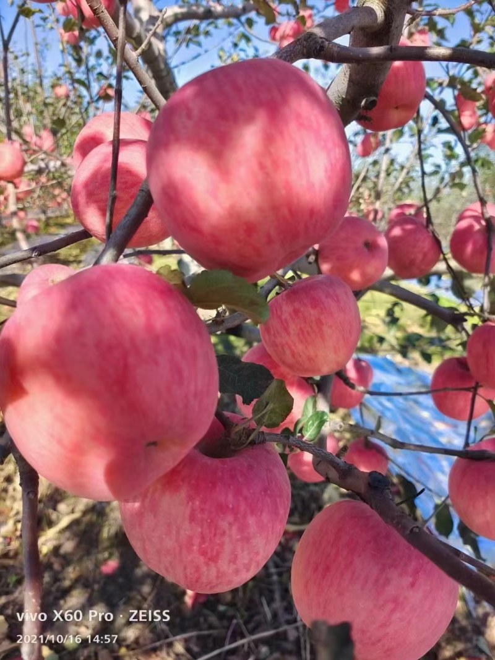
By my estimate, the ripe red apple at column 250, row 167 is 23.4 cm from the camera.
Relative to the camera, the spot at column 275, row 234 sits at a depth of 24.7 cm.
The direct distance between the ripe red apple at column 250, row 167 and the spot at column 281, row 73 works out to 5.2 cm.
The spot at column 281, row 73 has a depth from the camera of 25.1 cm.
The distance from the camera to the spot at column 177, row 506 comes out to 30.0 cm.
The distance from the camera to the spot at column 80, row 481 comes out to 23.2 cm.
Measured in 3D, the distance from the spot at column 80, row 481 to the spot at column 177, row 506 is 8.2 cm.
